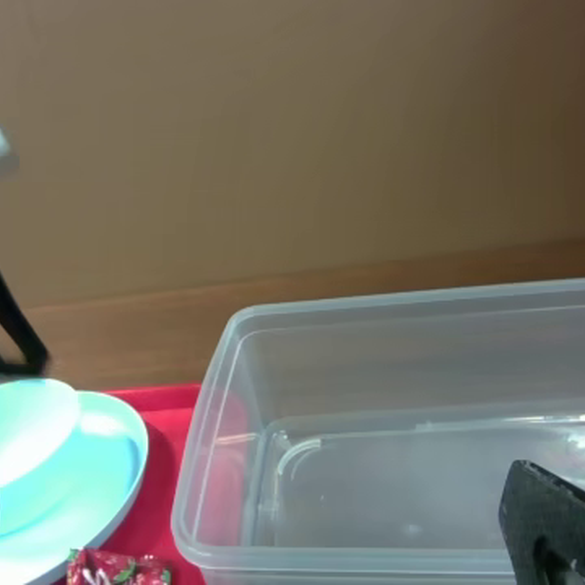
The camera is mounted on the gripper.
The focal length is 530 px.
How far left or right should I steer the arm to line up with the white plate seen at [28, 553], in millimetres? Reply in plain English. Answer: Seen from the wrist camera, the white plate seen at [28, 553] is offset from the fingertips by 131 mm left.
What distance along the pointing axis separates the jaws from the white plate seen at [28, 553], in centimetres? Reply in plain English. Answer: Looking down the gripper's axis, the fingertips are behind the white plate seen at [28, 553] by 14.4 cm.
